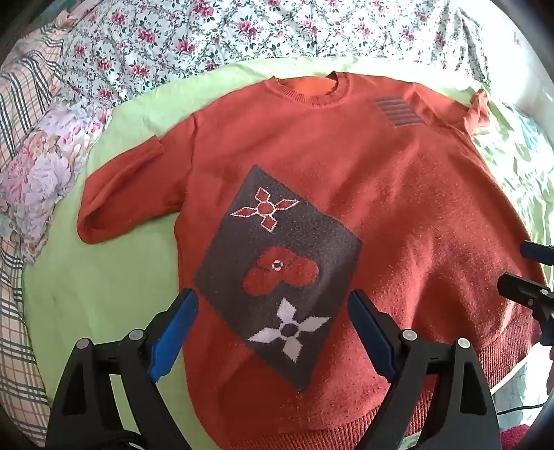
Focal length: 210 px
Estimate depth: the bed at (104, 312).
The z-distance from the camera to the bed at (104, 312) is 19.9 cm.
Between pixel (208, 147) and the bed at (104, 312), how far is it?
The bed at (104, 312) and pixel (208, 147) are 27.6 cm apart.
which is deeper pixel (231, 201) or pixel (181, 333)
Depth comparison of pixel (231, 201) and pixel (181, 333): the farther is pixel (231, 201).
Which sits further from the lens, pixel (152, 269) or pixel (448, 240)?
Between pixel (152, 269) and pixel (448, 240), the one that lies farther from the camera is pixel (152, 269).
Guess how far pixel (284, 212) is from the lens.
From the lens, pixel (284, 212) is about 23.0 cm away.
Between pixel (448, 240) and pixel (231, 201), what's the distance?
A straight line from pixel (448, 240) to pixel (231, 201) would be 24.7 cm long.
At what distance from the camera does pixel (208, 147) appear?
The scene depth at pixel (208, 147) is 29.1 cm.
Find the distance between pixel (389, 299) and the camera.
The photo places pixel (389, 299) at a depth of 16.2 cm.
